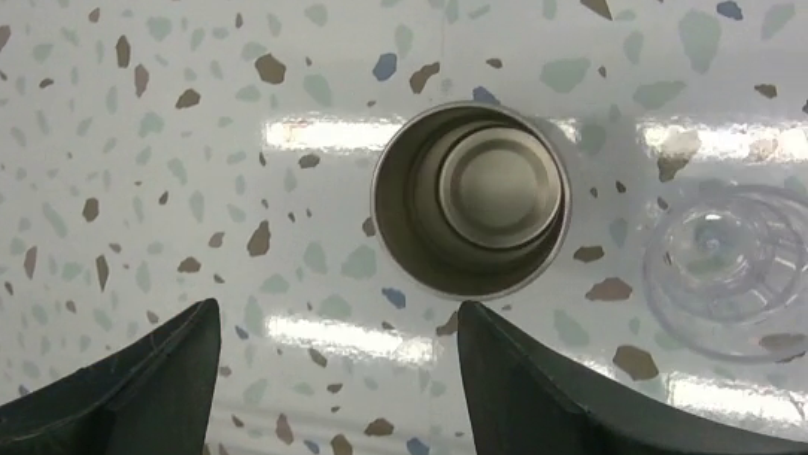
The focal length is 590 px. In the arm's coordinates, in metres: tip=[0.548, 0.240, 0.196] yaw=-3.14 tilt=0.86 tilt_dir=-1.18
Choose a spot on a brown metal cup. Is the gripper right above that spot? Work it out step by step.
Brown metal cup: pixel (468, 197)
Spot straight below the gripper: (442, 263)
Gap right in the picture ≈ 0.003 m
Gap up in the picture ≈ 0.027 m
Picture right, in the arm's axes = (cos(yaw), sin(yaw)) = (cos(-3.14), sin(-3.14)) = (-1.000, -0.002)
Picture up, in the arm's axes = (-sin(yaw), cos(yaw)) = (0.002, -1.000)
Move = gap right × picture right + gap up × picture up = 0.003 × (-1.000, -0.002) + 0.027 × (0.002, -1.000) = (-0.003, -0.027) m
Target = tip + move = (0.548, 0.240) + (-0.003, -0.027) = (0.545, 0.213) m
Length of the move = √((-0.003)² + (-0.027)²) = 0.027 m
Lined up (within 0.02 m)? 0.027 ≥ 0.02, so no
